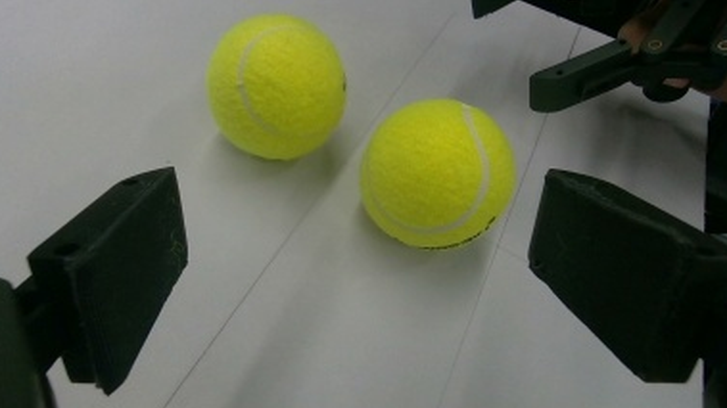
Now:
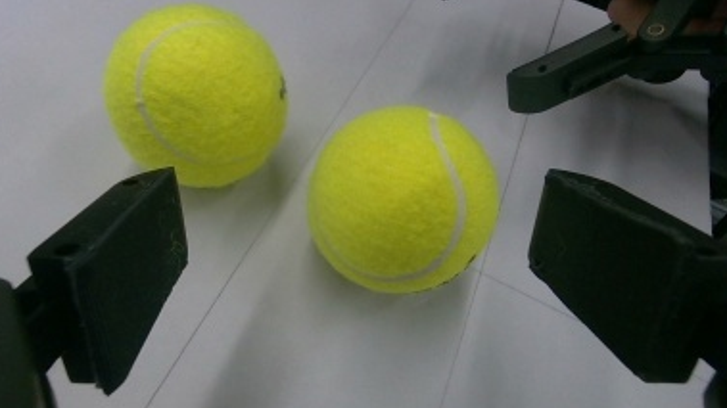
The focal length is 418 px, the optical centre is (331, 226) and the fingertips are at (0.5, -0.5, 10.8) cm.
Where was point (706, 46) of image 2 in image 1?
[697, 60]
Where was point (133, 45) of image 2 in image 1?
[238, 40]
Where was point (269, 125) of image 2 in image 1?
[334, 109]
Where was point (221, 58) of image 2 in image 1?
[304, 54]
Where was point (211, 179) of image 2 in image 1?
[285, 150]
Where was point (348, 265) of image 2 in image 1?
[393, 217]
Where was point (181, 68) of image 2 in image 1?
[274, 59]
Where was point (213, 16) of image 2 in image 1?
[298, 23]
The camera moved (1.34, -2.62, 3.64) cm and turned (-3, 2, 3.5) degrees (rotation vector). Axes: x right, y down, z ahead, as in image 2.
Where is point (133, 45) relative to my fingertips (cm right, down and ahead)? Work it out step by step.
Same point in image 1: (238, 40)
Lens distortion: small
With the camera's turn undone = (238, 40) rotated by (3, -2, -3.5) degrees = (208, 18)
Parallax in x = 208 − 133 = 75 px
Pixels from centre = 208 − 331 = -123 px
Depth = (focal length × move right − pixels from centre × move ahead) ÷ parallax = (418 × 1.34 − (-123) × 3.64) ÷ 75 = (560.12 − (-447.72)) ÷ 75 = 1007.84 ÷ 75 = 13.4 cm
Right of the camera = (x − centre x) × depth ÷ focal length = (133 − 331) × 13.4 ÷ 418 = -6.3 cm
Down from the camera = (y − centre y) × depth ÷ focal length = (45 − 226) × 13.4 ÷ 418 = -5.8 cm
From the fingertips = (right, down, depth) − fingertips = (-6.3, -5.8, 13.4) − (0.5, -0.5, 10.8) = (-6.8, -5.3, 2.6) cm
Is that point where the fingertips would close? no
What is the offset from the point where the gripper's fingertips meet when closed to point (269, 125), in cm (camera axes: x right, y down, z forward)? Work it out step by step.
Same point in image 1: (334, 109)
Lens distortion: small
With the camera's turn undone = (334, 109) rotated by (3, -2, -3.5) degrees = (311, 85)
Parallax in x = 311 − 269 = 42 px
Pixels from centre = 311 − 331 = -20 px
Depth = (focal length × move right − pixels from centre × move ahead) ÷ parallax = (418 × 1.34 − (-20) × 3.64) ÷ 42 = (560.12 − (-72.8)) ÷ 42 = 632.92 ÷ 42 = 15.1 cm
Right of the camera = (x − centre x) × depth ÷ focal length = (269 − 331) × 15.1 ÷ 418 = -2.2 cm
Down from the camera = (y − centre y) × depth ÷ focal length = (125 − 226) × 15.1 ÷ 418 = -3.6 cm
From the fingertips = (right, down, depth) − fingertips = (-2.2, -3.6, 15.1) − (0.5, -0.5, 10.8) = (-2.7, -3.1, 4.3) cm
Is that point where the fingertips would close? no
